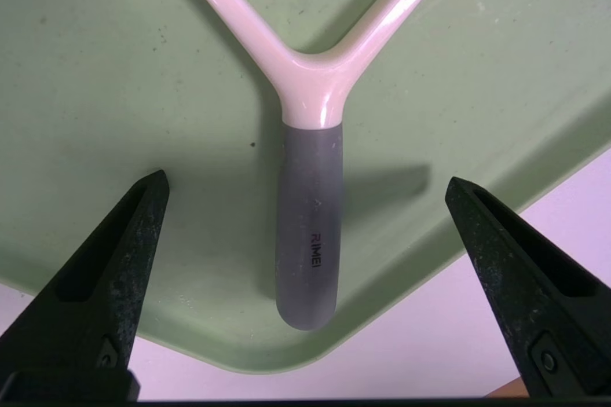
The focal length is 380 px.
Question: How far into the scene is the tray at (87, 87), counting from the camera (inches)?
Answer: 4.1

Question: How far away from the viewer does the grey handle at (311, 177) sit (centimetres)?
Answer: 10.5

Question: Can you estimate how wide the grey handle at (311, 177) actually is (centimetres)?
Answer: 2.0

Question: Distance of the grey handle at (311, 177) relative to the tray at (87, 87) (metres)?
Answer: 0.067

